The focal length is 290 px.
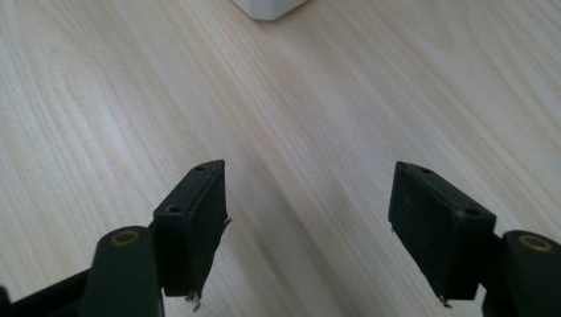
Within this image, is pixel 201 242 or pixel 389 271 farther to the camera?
pixel 389 271

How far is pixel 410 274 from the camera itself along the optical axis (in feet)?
0.421

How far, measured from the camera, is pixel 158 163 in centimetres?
13.3

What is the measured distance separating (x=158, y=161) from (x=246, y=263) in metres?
0.062

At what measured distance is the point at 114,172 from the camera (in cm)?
13.1

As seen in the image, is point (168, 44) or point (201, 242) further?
point (168, 44)

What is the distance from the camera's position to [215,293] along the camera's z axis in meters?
0.123

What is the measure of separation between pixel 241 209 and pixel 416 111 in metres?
0.098

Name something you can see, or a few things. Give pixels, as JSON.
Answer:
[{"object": "bin", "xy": [267, 7]}]

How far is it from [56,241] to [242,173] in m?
0.086

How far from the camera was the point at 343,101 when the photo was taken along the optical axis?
142 mm

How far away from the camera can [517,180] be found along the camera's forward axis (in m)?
0.139

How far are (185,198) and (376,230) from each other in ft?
0.305

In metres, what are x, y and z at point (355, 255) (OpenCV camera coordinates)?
(0.034, 0.044, 0.129)

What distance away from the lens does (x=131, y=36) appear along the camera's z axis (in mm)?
144

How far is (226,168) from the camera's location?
134 millimetres

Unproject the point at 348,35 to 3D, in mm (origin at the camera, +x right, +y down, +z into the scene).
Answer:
(36, -64, 150)
